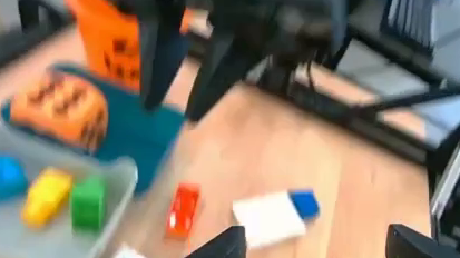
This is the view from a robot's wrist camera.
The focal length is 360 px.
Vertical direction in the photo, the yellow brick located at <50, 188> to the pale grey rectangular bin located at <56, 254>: down.
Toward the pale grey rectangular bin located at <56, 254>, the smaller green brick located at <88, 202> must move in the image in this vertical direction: down.
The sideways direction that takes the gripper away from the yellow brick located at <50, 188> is right.
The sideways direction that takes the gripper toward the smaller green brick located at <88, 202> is left.
